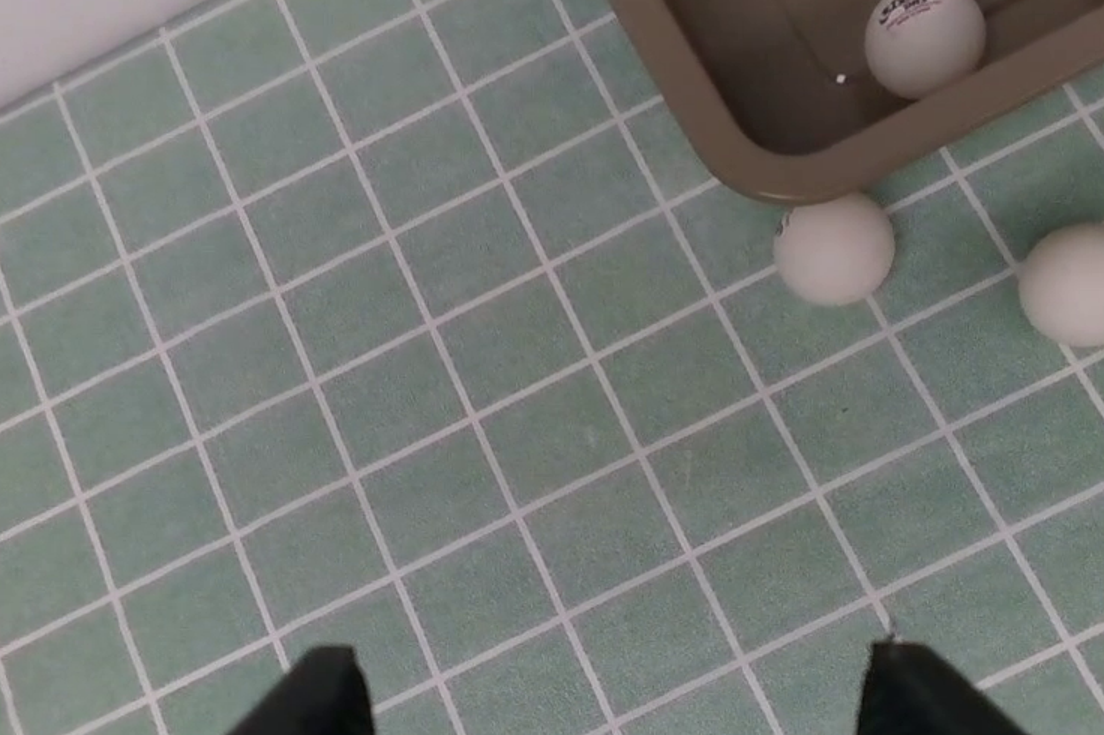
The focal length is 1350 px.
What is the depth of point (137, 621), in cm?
48.3
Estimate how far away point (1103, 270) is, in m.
0.426
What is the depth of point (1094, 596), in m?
0.436
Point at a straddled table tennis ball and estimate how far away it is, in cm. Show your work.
Pixel: (1085, 278)
Endpoints: (1071, 226), (1101, 344)
Size in the image = sqrt((1101 - 1071)^2 + (344 - 226)^2) = 122 px
Actual size: about 3.9 cm
Distance = focal length * actual size / size in the image = 1350 * 3.9 / 122 = 43.2 cm
